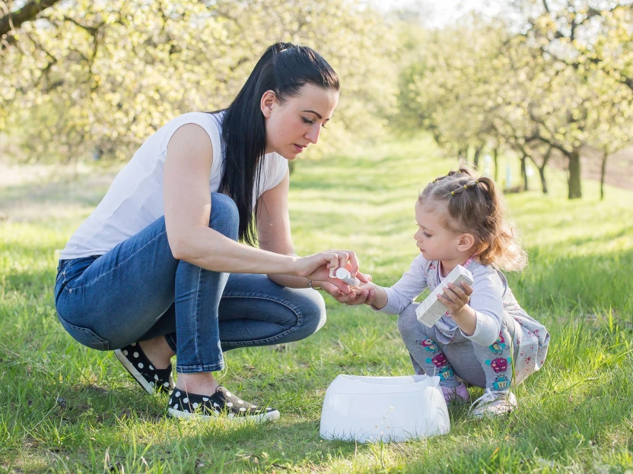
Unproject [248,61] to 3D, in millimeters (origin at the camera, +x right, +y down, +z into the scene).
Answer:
(-1213, -3126, 12460)

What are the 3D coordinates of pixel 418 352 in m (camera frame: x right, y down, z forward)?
(0.43, 0.50, 2.98)

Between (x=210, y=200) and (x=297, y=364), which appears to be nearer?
(x=210, y=200)

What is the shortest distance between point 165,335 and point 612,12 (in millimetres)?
8798

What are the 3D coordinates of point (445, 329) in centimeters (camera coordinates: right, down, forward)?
(53, 38, 288)

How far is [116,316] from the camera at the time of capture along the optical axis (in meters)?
2.77

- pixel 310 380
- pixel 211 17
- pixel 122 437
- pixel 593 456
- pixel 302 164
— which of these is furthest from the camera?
pixel 302 164

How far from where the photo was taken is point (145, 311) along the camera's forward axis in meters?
2.79

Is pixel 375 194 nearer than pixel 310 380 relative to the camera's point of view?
No

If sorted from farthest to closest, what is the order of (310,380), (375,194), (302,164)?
1. (302,164)
2. (375,194)
3. (310,380)

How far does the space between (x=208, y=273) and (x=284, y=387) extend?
2.96ft

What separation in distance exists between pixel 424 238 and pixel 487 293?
34 centimetres

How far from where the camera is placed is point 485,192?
9.54 feet

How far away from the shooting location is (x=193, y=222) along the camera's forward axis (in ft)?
8.68

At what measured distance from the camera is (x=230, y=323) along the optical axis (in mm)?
3145

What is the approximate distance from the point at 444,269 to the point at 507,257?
269 mm

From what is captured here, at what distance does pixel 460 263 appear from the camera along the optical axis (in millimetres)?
2948

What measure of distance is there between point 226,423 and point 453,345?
0.98 metres

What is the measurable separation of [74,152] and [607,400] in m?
12.4

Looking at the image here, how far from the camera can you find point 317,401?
10.1 feet

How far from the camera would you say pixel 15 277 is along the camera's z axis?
5172mm

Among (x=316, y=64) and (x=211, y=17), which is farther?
(x=211, y=17)

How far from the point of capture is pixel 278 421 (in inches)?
112
